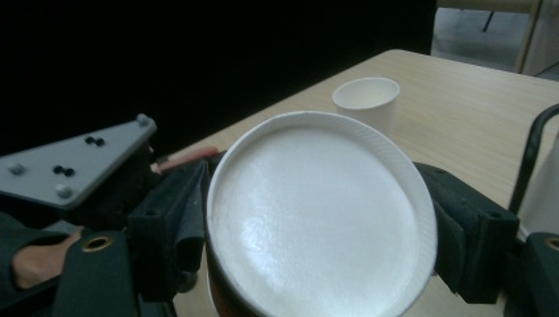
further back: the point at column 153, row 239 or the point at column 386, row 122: the point at column 386, row 122
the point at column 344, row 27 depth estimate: 0.974 metres
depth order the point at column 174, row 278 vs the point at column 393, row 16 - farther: the point at column 393, row 16
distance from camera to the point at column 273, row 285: 0.074 metres
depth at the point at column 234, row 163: 0.087 metres
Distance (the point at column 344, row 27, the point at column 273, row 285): 1.044 metres
